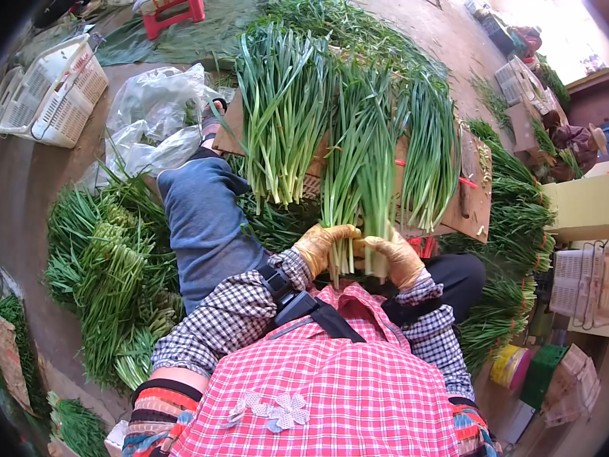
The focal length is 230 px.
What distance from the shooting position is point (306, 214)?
0.525 m

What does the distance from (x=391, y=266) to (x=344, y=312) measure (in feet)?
0.371

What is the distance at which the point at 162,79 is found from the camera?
0.630 meters

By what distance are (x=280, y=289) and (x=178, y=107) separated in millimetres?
803

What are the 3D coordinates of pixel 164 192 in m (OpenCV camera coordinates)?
(-0.251, -0.066, 0.360)

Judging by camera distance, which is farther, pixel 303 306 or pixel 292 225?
pixel 292 225

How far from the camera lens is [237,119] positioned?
416mm

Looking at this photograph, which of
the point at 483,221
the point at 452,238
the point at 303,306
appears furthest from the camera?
the point at 452,238

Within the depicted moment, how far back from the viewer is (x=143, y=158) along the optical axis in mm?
586

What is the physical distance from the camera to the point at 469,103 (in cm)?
115.0

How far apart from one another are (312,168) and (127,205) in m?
0.630

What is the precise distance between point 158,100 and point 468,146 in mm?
1172

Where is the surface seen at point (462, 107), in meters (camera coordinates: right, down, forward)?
(1.042, -0.827, 1.142)

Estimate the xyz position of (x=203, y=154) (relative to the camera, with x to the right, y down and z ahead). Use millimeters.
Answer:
(-252, -187, 524)

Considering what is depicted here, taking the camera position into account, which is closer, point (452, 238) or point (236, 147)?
point (236, 147)

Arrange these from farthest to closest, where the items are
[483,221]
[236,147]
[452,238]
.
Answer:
[452,238], [483,221], [236,147]

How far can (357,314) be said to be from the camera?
344mm

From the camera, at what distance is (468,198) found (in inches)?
20.09

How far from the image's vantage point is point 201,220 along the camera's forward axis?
1.101ft

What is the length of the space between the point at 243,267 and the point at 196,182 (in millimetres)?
156

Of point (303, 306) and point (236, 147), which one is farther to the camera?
point (236, 147)

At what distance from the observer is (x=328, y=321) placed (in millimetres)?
292

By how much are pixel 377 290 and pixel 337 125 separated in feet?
1.636
